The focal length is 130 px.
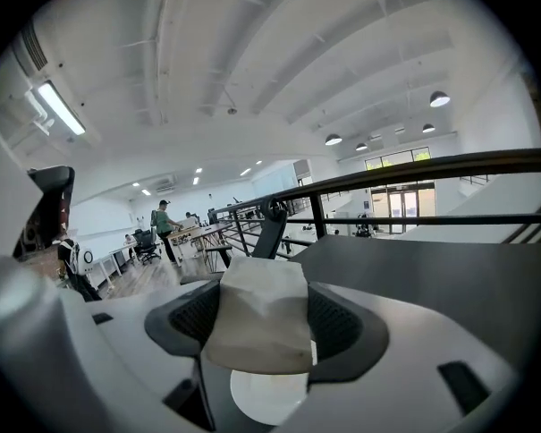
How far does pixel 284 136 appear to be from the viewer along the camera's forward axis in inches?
182.10

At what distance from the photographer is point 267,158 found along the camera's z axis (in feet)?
14.757

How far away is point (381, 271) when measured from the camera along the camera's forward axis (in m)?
0.292

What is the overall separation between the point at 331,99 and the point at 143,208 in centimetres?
999.9

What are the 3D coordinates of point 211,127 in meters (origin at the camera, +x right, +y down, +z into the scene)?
(-1.627, -2.507, 3.201)

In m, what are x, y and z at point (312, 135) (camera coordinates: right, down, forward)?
(1.915, -3.644, 5.473)

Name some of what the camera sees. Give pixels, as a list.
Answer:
- tissue [261,312]

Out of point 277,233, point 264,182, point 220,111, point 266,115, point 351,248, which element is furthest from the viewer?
point 264,182

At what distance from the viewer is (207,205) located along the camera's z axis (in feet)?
22.767

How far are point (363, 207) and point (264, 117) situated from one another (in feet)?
23.923

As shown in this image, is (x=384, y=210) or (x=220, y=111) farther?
(x=384, y=210)

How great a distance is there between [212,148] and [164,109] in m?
1.535

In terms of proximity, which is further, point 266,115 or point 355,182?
point 266,115

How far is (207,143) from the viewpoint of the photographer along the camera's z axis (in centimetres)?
319.1

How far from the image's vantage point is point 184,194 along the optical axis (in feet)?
21.605

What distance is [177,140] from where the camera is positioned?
2734 mm

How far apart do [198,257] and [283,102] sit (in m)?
5.190

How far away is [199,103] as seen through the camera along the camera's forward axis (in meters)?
2.555
